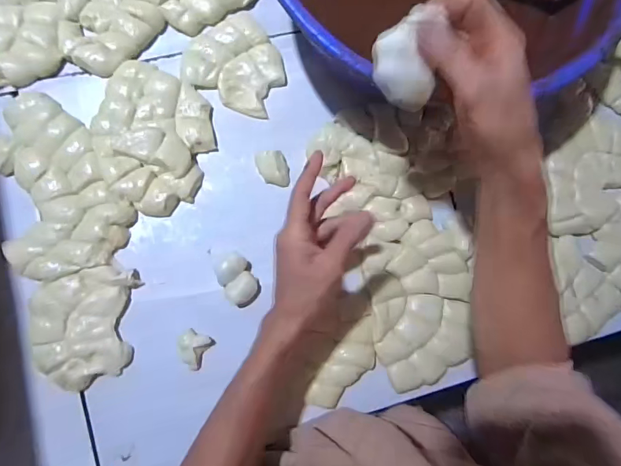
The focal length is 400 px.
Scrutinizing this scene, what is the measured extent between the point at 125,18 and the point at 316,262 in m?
0.396

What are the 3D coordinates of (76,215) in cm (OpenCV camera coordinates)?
(-27.2, -2.0, 45.8)

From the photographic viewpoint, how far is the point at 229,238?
50.0 centimetres

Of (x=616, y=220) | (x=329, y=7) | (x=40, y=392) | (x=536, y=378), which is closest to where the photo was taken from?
(x=536, y=378)

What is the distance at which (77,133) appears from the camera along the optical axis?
469 mm

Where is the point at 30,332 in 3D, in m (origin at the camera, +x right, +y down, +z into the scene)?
(-0.315, 0.112, 0.445)

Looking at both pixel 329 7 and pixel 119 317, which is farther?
pixel 329 7

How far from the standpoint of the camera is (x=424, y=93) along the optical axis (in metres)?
0.311

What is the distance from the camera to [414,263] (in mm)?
495

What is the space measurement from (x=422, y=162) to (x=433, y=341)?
229mm

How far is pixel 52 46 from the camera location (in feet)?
1.560

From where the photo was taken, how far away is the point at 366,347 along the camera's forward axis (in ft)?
1.570

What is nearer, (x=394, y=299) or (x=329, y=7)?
(x=394, y=299)

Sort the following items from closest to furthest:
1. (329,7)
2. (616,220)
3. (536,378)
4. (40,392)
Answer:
(536,378), (40,392), (616,220), (329,7)

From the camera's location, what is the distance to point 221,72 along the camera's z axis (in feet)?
1.617

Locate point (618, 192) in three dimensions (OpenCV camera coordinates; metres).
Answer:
(0.422, -0.055, 0.541)

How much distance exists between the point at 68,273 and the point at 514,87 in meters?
0.478

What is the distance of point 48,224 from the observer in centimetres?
45.7

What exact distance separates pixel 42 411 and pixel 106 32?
1.466 feet

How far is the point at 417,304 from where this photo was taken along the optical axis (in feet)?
1.621

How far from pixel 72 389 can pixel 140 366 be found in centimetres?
7.1

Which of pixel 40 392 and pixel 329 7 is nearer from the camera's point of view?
pixel 40 392

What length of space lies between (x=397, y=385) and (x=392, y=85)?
35.5 cm
